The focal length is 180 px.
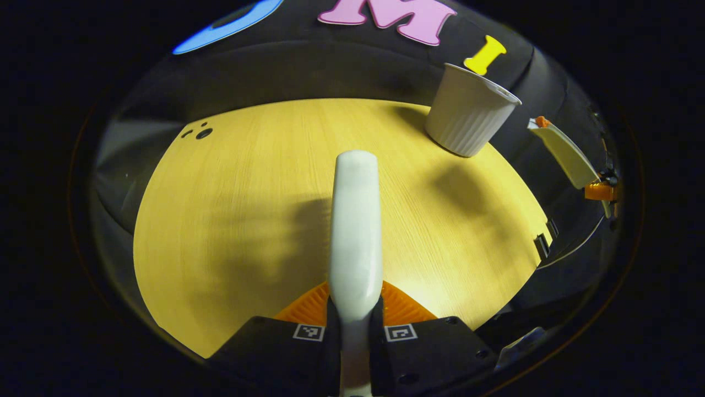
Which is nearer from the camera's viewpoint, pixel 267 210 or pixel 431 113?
pixel 267 210

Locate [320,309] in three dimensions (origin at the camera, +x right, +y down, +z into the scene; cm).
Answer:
(-1.9, 7.4, 8.7)

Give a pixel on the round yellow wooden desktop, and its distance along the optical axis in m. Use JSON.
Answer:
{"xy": [231, 220], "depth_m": 0.207}

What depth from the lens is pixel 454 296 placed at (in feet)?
0.59

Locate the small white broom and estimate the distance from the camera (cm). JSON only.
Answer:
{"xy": [355, 232], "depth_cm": 11.1}

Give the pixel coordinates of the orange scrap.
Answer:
(543, 121)

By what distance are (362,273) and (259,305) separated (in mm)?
155

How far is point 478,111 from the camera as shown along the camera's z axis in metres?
0.25

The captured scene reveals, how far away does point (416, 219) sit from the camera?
0.25m

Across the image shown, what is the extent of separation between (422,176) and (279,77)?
46.4 centimetres

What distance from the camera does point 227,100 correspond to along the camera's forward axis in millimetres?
329

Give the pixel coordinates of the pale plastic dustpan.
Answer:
(561, 151)

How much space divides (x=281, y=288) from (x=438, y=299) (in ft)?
0.65

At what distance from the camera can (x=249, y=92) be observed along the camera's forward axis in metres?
0.34

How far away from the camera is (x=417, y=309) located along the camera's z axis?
82 millimetres

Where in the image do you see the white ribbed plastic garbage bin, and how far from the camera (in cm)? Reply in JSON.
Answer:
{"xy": [468, 110], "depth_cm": 26.3}

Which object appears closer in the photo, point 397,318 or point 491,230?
point 397,318

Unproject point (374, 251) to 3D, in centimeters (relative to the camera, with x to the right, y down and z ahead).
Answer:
(1.4, 3.6, 10.7)

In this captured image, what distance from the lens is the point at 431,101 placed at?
0.53 meters

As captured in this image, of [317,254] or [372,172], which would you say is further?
[317,254]

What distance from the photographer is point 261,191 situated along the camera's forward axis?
9.50 inches

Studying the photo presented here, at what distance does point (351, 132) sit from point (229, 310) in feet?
1.37
